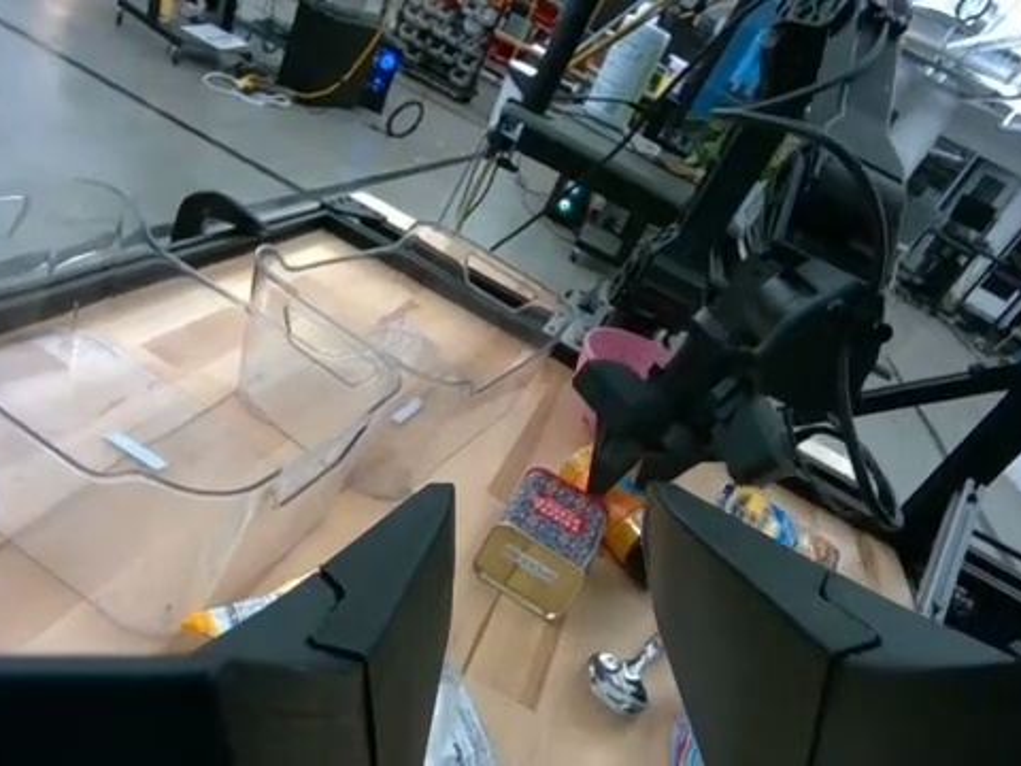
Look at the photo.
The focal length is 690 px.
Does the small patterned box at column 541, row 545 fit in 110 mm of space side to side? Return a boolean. True
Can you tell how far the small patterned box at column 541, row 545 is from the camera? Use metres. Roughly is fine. ~0.42 m.
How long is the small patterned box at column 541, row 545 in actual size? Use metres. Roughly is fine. ~0.09 m.
